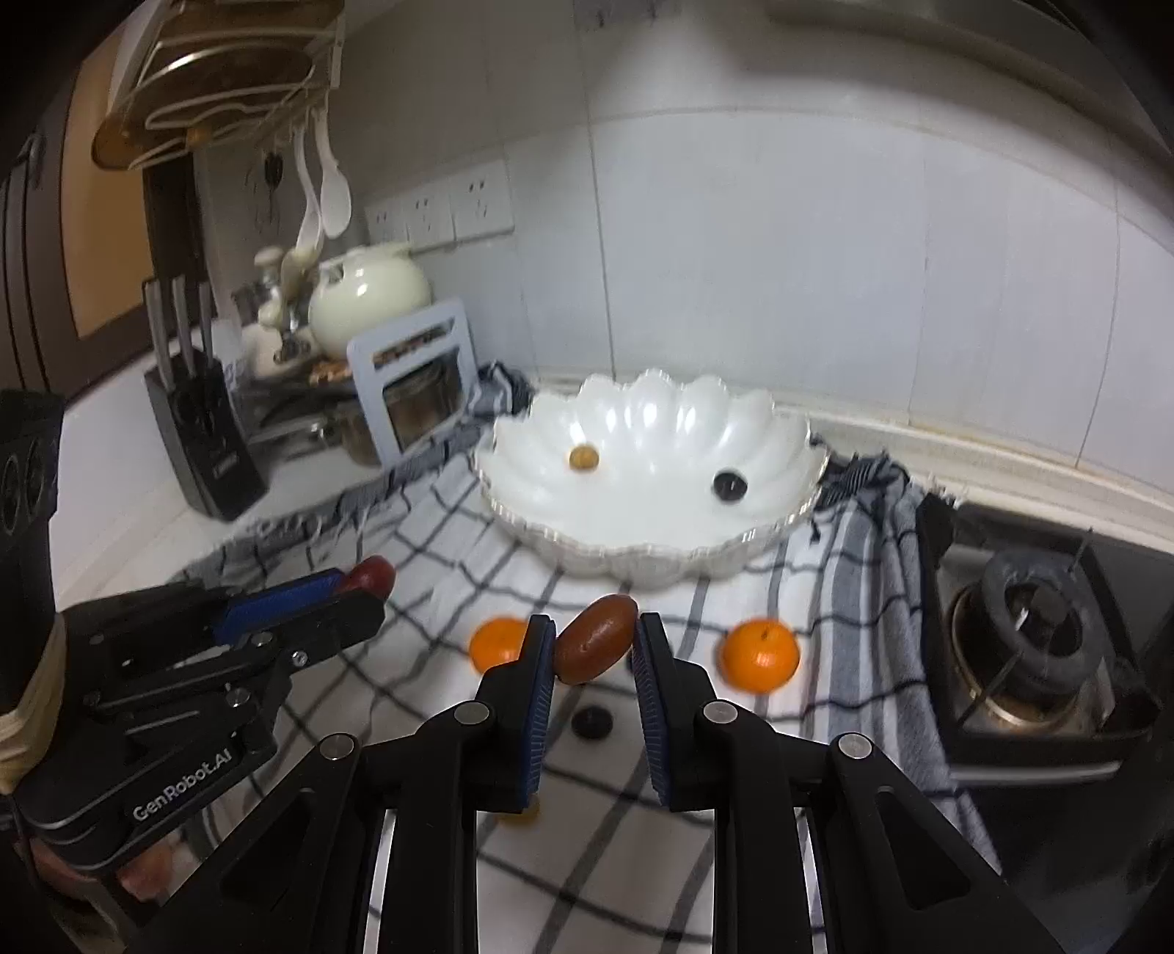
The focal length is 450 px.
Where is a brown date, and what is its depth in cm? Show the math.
Position in the image: (596, 637)
Opposite edges: (576, 617), (616, 663)
Size in the image = sqrt((616 - 576)^2 + (663 - 617)^2) = 61 px
Actual size: about 1.7 cm
Distance = focal length * actual size / size in the image = 450 * 1.7 / 61 = 12.5 cm
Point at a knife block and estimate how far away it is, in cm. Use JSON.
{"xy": [210, 434], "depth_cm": 40.5}
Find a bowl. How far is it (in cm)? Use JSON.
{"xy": [646, 566], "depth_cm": 25.9}
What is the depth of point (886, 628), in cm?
22.1
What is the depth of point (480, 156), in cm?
40.0
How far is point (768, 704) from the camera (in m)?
0.224
